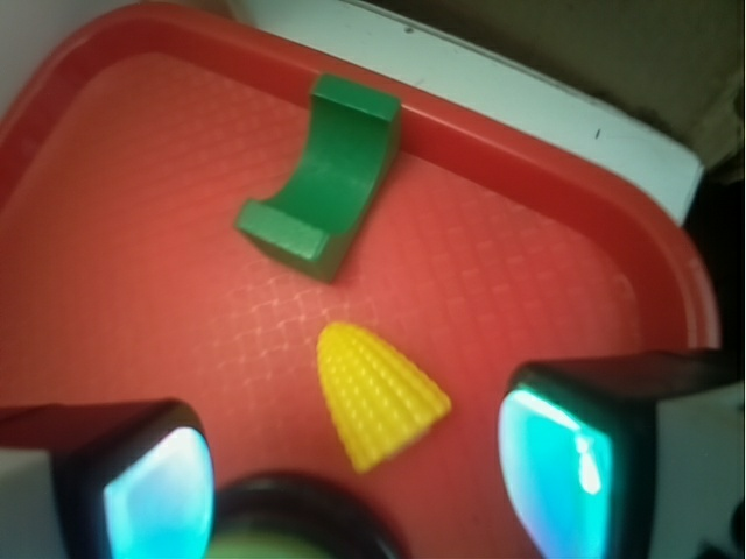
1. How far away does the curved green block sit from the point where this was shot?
Close to 13.7 centimeters.
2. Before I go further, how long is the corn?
Looks like 4.3 centimeters.
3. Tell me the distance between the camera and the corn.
Approximately 10.5 centimeters.
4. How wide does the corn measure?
2.8 centimeters, roughly.
